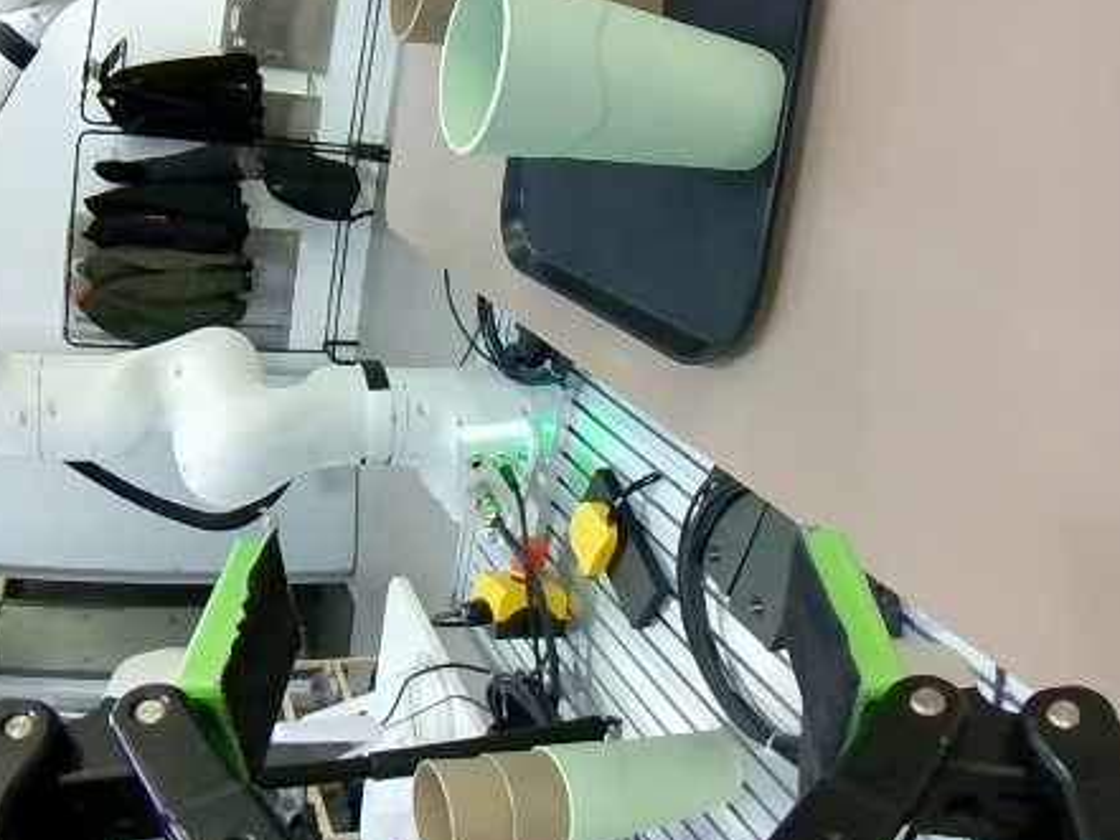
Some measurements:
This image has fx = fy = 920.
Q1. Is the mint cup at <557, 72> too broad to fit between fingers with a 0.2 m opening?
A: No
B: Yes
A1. A

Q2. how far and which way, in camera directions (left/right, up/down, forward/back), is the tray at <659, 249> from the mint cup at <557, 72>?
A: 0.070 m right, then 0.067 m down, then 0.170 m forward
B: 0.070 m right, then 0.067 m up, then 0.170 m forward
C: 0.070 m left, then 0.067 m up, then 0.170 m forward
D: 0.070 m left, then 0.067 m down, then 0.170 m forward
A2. A

